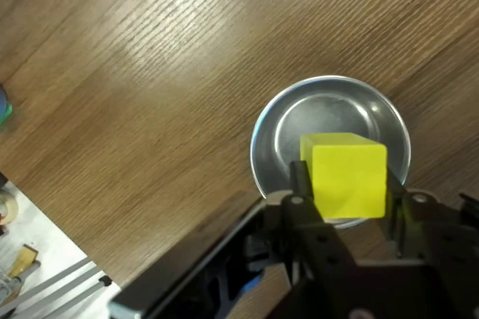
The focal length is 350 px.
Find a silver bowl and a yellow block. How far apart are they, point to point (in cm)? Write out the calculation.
Silver bowl: pixel (325, 113), depth ≈ 30.2 cm
Yellow block: pixel (348, 183), depth ≈ 14.9 cm
Gap in the image plane ≈ 4.6 cm
Depth gap = 30.2 − 14.9 = 15.3 cm
Straight-line distance = √(gap in the image plane² + depth gap²) = √(4.6² + 15.3²) = 16.0 cm
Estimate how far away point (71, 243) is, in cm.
106.0
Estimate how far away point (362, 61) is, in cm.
29.4
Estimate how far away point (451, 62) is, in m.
0.293
